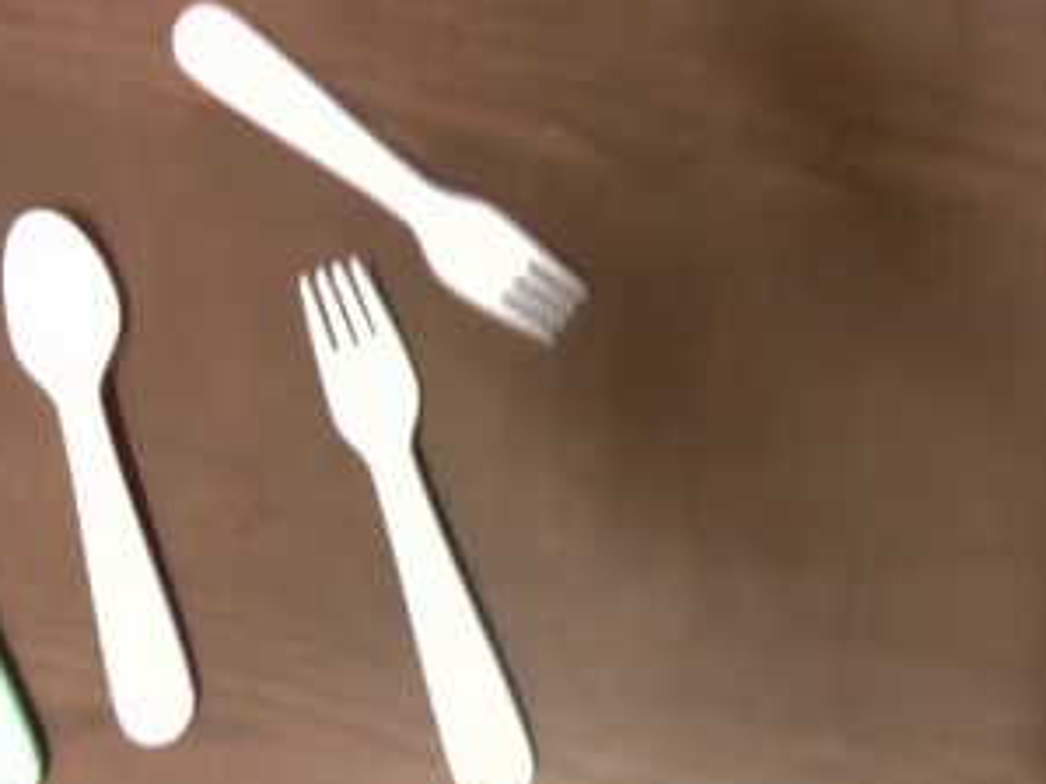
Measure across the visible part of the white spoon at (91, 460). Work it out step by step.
Real size ~ 16.6 cm
Opposite edges: (44, 212), (146, 745)
Size in the image = sqrt((146 - 44)**2 + (745 - 212)**2) = 543 px
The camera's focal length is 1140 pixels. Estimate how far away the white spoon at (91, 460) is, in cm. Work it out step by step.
Distance = focal length * real size / size in the image = 1140 * 16.6 / 543 = 34.9 cm
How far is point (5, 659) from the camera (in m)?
0.335
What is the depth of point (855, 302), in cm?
33.7
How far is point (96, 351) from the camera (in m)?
0.344
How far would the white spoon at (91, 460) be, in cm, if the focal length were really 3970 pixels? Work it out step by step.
Distance = focal length * real size / size in the image = 3970 * 16.6 / 543 = 121.4 cm
